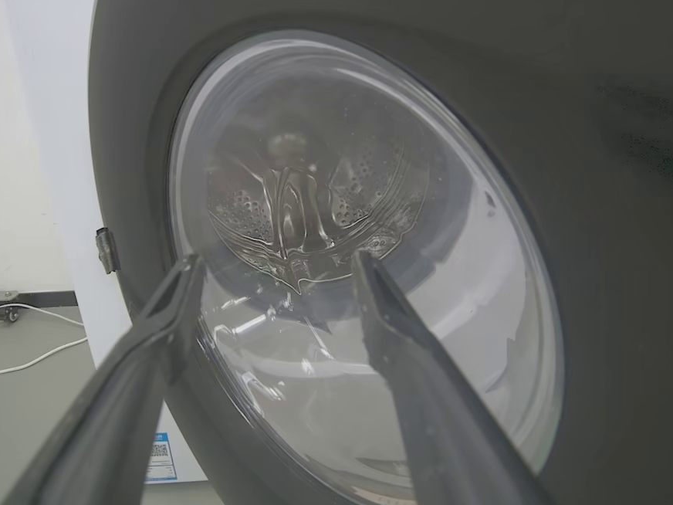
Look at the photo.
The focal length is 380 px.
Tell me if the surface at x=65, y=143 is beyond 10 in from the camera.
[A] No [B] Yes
B
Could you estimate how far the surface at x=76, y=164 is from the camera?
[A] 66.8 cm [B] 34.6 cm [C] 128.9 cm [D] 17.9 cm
B
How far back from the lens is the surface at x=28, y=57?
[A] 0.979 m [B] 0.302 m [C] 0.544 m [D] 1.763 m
B
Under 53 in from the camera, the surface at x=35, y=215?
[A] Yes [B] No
A
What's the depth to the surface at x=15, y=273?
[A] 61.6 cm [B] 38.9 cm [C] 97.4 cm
C
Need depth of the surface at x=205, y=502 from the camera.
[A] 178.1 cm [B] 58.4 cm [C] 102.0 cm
B
